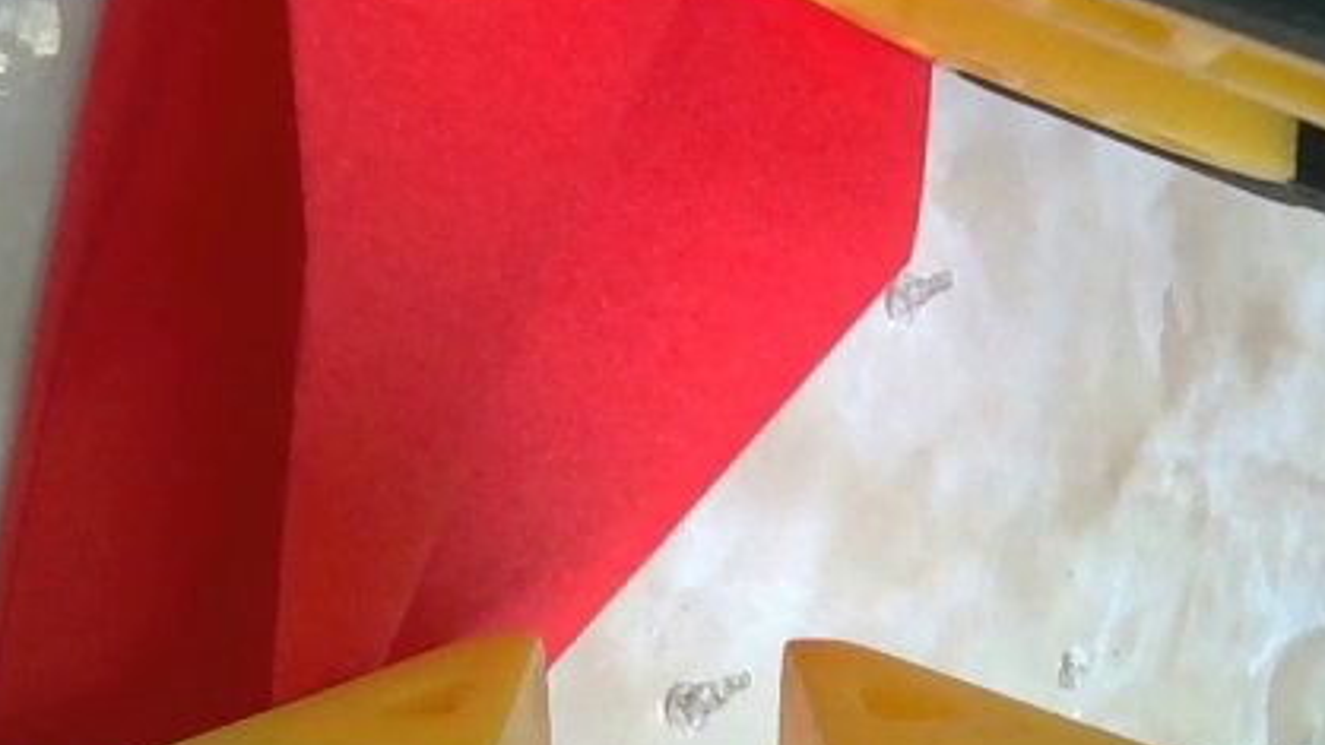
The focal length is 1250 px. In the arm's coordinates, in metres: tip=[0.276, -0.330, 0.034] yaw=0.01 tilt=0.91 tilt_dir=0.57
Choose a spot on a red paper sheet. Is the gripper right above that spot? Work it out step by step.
Red paper sheet: pixel (435, 286)
Where the gripper would land: (509, 640)
Gap right in the image: about -0.009 m
Gap up in the image: about 0.030 m
Image right, in the arm's axes = (cos(yaw), sin(yaw)) = (cos(0.01), sin(0.01)) = (1.000, 0.010)
Image up, in the arm's axes = (-sin(yaw), cos(yaw)) = (-0.010, 1.000)
Move = gap right * image right + gap up * image up = -0.009 * (1.000, 0.010) + 0.030 * (-0.010, 1.000) = (-0.009, 0.030) m
Goal = tip + move = (0.276, -0.330) + (-0.009, 0.030) = (0.267, -0.300) m
Length of the move = sqrt((-0.009)^2 + 0.030^2) = 0.031 m
Lined up (within 0.02 m)? 0.031 >= 0.02, so no
